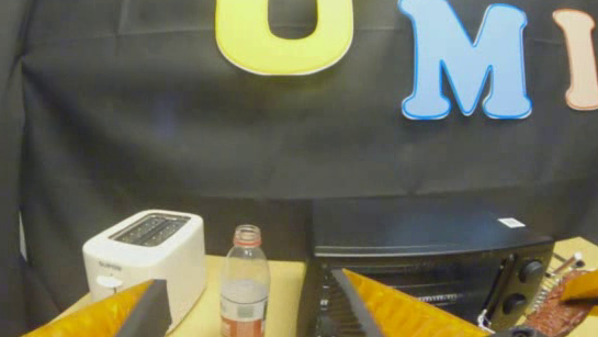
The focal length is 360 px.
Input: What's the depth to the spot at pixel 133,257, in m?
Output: 0.422 m
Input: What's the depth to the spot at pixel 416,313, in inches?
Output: 4.4 in
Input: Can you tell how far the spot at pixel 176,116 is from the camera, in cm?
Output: 74.3 cm
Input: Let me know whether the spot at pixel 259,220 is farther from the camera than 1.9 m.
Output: no
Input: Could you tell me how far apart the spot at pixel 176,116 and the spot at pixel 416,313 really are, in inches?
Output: 28.8 in
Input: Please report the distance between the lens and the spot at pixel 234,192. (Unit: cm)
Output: 77.9 cm
